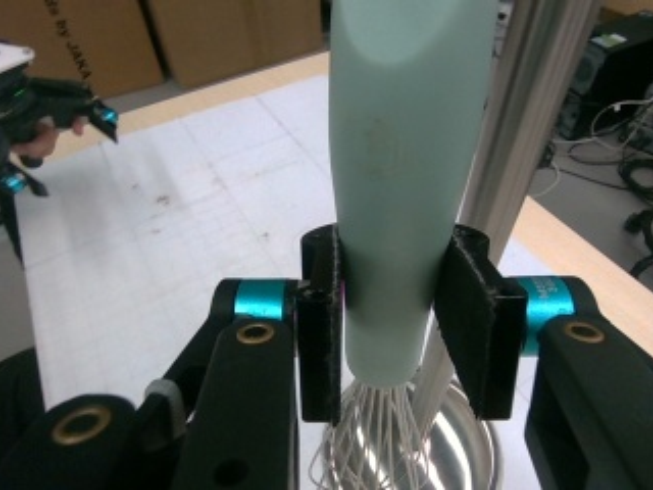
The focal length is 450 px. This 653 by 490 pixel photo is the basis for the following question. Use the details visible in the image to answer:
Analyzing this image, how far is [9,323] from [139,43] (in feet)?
4.171

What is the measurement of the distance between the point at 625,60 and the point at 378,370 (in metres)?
1.789

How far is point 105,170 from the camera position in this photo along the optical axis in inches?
24.88

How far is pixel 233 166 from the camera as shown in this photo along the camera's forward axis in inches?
24.64

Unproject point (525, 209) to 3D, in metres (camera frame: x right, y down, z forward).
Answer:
(0.256, -0.046, 0.559)

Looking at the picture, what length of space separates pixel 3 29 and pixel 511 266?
1967 millimetres

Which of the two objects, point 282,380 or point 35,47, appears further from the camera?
point 35,47

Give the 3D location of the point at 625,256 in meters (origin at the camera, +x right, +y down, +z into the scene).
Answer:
(0.936, 0.035, 1.343)

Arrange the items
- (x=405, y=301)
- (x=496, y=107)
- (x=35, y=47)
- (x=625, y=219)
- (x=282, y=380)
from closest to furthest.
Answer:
(x=282, y=380) < (x=405, y=301) < (x=496, y=107) < (x=625, y=219) < (x=35, y=47)

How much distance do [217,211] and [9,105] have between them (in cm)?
23.3

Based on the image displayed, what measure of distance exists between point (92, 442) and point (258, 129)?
2.178 feet

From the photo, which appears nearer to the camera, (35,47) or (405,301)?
(405,301)

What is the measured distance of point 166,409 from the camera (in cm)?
6.4

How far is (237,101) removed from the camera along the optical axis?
73.7 centimetres

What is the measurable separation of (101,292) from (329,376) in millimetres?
478

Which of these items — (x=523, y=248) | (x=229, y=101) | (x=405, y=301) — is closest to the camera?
(x=405, y=301)

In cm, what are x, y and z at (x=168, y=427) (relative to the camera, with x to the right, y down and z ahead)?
(-2.2, 2.6, 6.4)

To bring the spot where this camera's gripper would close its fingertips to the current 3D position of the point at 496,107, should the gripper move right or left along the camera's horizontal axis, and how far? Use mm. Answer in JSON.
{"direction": "right", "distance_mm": 34}

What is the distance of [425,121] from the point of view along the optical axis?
69 mm

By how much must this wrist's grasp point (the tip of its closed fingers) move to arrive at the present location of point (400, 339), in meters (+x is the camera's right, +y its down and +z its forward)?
(0.006, 0.019, 0.004)

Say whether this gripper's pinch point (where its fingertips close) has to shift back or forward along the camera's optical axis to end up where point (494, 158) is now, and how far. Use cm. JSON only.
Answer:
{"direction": "forward", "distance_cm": 2.0}

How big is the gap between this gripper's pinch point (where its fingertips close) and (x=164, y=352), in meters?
0.383

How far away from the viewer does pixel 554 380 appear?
6.4 cm

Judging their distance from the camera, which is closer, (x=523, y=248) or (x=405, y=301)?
(x=405, y=301)

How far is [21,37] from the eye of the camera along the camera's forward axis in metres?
1.681

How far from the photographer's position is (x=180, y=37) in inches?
72.52

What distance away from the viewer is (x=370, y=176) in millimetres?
78
